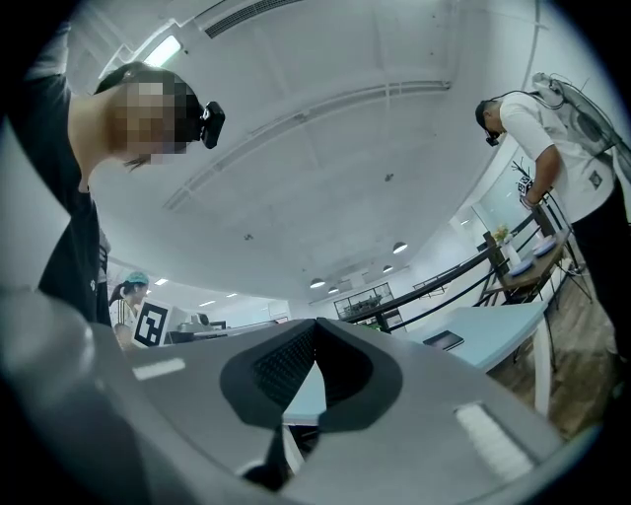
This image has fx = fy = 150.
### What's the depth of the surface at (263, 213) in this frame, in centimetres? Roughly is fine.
roughly 323 centimetres

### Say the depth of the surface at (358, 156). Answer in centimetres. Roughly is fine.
roughly 269 centimetres

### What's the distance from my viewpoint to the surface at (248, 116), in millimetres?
roughly 1455 millimetres

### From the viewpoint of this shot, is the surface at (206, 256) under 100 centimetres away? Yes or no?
no

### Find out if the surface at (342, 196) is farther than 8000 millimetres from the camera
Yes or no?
no

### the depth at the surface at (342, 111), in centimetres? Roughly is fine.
roughly 187 centimetres

